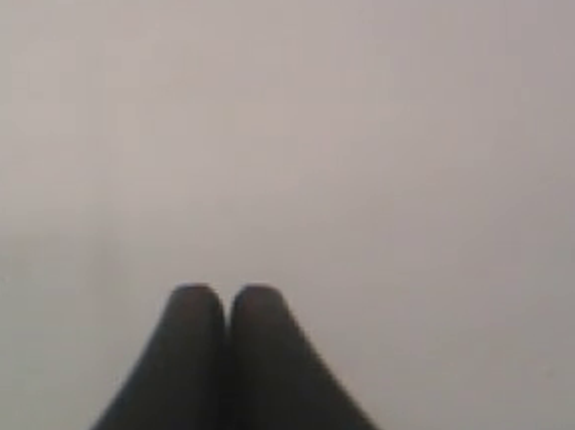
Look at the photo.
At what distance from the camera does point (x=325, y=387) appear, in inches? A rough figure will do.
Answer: It's roughly 4 inches from the lens.
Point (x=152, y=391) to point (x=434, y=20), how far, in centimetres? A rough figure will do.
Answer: My estimate is 42 centimetres.
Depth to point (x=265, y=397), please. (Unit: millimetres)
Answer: Its depth is about 91 millimetres.
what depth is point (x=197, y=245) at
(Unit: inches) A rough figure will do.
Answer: Looks like 15 inches.
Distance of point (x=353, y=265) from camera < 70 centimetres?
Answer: Yes
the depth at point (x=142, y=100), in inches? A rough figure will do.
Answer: It's about 17 inches away.
